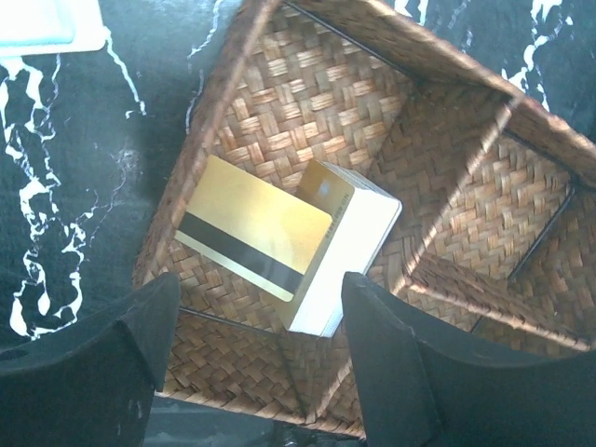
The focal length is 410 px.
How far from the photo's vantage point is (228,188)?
0.698ft

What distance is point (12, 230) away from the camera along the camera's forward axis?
0.688 feet

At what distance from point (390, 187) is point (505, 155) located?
0.336ft

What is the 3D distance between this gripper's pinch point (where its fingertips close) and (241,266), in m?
0.073

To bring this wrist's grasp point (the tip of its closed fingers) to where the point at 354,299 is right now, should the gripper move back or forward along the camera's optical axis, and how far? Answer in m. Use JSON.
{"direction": "back", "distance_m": 0.018}

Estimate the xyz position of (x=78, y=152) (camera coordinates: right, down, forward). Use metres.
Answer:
(-0.116, -0.038, 0.204)

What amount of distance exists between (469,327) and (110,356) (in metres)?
0.303

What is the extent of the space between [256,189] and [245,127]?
38 mm

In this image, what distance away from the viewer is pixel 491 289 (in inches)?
10.47

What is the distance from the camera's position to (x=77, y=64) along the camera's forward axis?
7.45 inches

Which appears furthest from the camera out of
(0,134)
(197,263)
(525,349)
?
(525,349)

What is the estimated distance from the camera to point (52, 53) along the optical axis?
0.605ft

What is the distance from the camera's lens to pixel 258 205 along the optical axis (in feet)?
0.692

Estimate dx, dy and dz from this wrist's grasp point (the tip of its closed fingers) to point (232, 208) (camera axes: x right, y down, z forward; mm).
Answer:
(-15, -27, 66)

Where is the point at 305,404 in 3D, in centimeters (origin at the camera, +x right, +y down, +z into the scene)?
(0.4, 9.9, 22.0)

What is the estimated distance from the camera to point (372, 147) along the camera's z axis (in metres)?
0.245

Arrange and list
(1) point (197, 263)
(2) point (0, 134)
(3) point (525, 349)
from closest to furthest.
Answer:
(2) point (0, 134) < (1) point (197, 263) < (3) point (525, 349)

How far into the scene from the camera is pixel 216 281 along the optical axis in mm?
252

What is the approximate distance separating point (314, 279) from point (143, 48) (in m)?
0.143

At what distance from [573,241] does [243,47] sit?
10.27 inches

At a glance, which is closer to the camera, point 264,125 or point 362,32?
point 362,32

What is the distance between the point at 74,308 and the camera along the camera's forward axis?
0.778ft

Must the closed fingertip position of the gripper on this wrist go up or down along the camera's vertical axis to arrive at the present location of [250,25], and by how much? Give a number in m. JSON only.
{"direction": "up", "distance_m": 0.089}

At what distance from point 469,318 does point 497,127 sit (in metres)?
0.192

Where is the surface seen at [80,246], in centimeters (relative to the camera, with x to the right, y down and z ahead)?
(-12.6, 1.3, 22.4)

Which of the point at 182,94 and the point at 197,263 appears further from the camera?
the point at 197,263

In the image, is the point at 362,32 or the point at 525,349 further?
the point at 525,349
